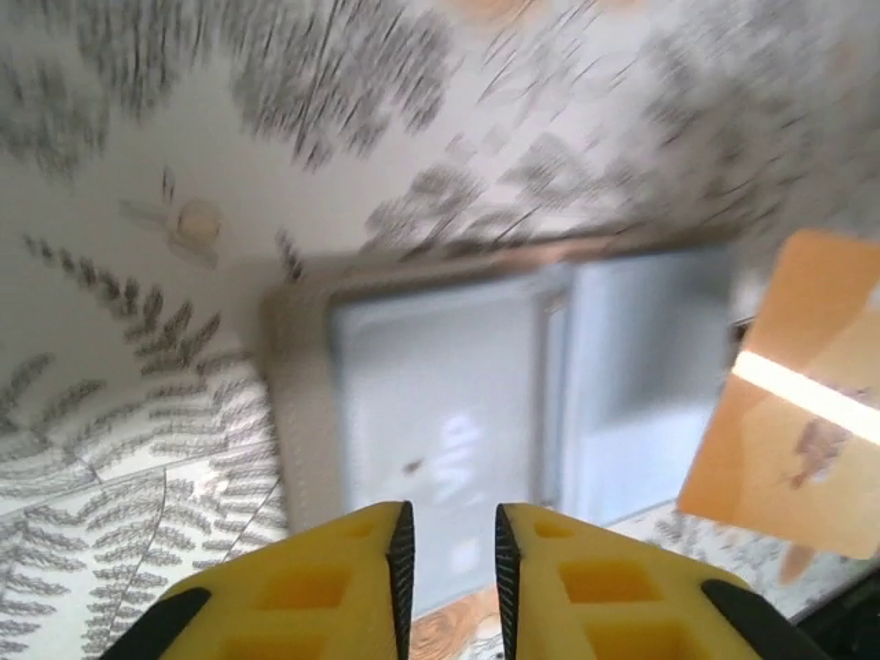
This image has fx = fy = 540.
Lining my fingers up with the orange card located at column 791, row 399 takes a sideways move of 8.7 centimeters right.
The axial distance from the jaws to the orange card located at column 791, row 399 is 4.6 centimeters.
